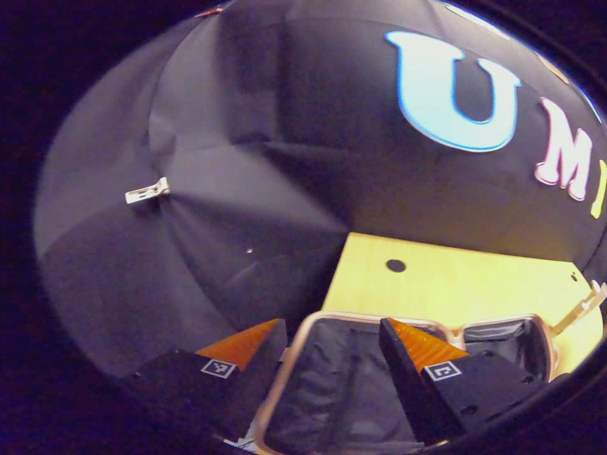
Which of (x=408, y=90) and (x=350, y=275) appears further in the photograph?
(x=350, y=275)

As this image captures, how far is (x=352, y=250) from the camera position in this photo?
49.1cm

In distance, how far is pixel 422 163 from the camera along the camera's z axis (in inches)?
14.16

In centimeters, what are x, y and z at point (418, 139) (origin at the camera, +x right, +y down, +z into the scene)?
(22.4, -20.7, 32.5)

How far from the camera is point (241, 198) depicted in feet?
1.473

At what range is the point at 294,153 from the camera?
1.379ft

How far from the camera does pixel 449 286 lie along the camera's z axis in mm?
349

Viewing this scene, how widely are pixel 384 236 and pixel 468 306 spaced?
1.018 ft

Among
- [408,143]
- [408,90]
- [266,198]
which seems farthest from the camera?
[266,198]

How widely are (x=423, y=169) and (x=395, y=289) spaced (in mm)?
304

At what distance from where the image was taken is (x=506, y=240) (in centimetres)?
37.5

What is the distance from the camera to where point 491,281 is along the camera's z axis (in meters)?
0.330

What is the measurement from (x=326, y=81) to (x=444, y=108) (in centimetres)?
23.8

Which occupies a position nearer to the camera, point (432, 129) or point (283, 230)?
point (432, 129)

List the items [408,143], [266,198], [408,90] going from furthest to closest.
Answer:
[266,198]
[408,143]
[408,90]

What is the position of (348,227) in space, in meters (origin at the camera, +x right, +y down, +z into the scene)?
(0.123, -0.001, 0.540)

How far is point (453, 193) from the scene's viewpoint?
0.379m

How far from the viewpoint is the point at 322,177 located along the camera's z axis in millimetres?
451

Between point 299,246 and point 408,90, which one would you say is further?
point 299,246

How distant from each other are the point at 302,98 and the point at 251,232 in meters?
0.363

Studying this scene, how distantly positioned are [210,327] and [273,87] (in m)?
0.561

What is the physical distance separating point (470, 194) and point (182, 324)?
72.0 cm

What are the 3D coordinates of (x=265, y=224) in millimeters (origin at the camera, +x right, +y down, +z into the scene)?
(-94, -10, 486)
